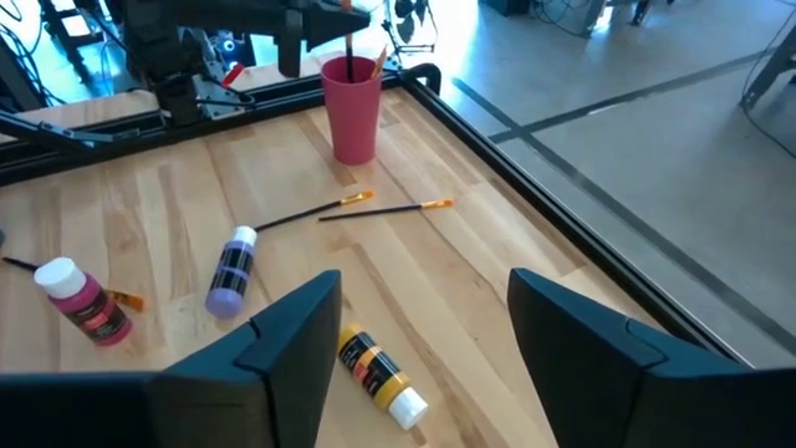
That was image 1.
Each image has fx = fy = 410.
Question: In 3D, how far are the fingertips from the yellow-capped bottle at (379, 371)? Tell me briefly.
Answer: approx 25.7 cm

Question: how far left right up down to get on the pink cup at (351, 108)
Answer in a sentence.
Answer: Adjust 6.8 cm to the left and 0.8 cm up.

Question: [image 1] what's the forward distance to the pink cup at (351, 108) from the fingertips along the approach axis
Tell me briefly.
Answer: Approximately 42.7 cm.

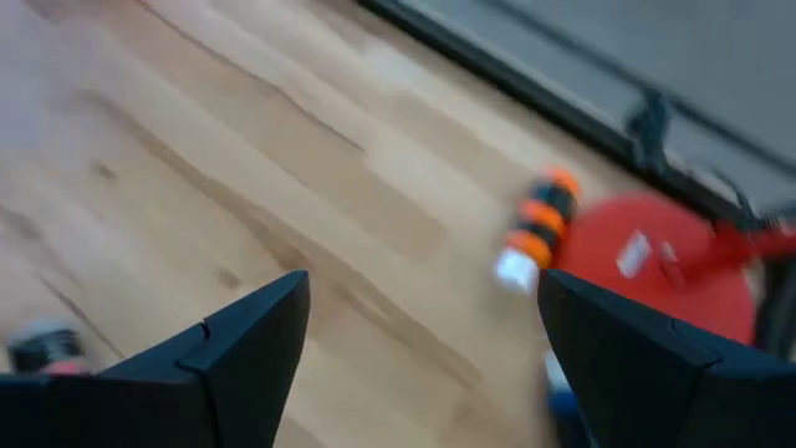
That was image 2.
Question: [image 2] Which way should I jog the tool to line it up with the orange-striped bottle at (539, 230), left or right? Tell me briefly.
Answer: right

